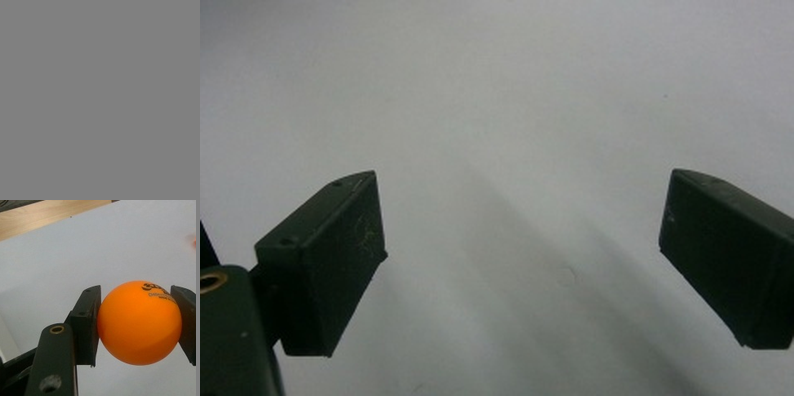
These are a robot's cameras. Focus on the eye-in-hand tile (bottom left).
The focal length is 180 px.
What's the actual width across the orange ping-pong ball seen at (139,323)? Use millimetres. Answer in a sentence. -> It's about 41 millimetres across.
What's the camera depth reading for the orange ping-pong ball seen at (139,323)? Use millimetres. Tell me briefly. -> Approximately 78 millimetres.
